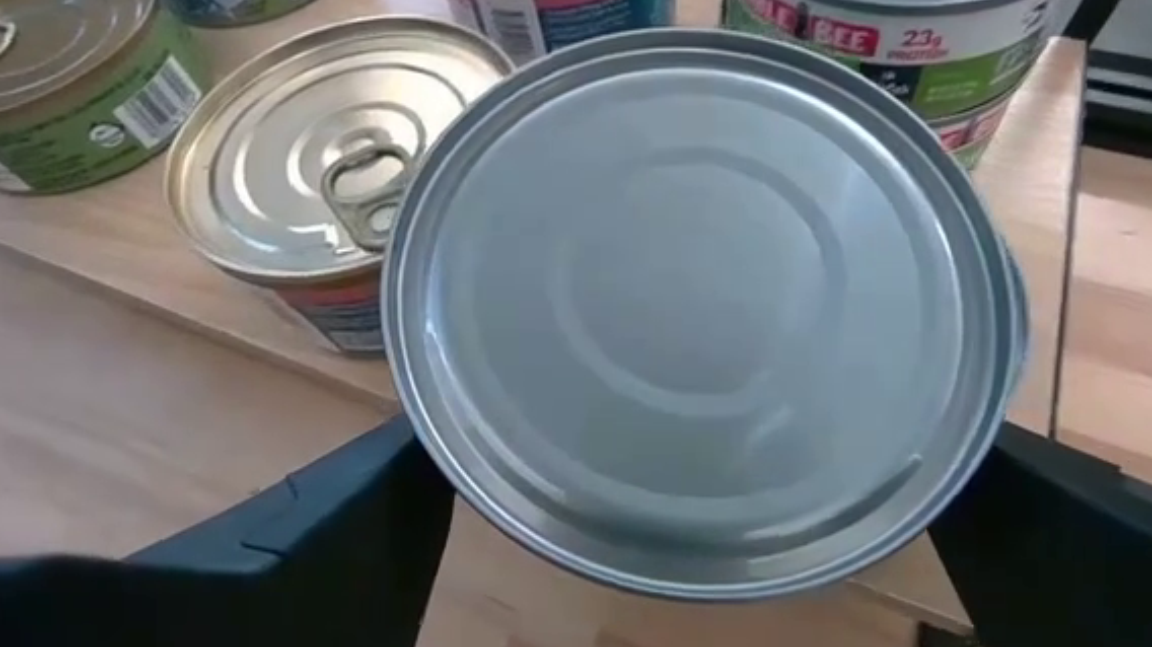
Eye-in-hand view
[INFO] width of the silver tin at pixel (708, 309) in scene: 3.1 in.
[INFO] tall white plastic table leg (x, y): No tall white plastic table leg in view.
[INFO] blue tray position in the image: Can't see any blue tray.
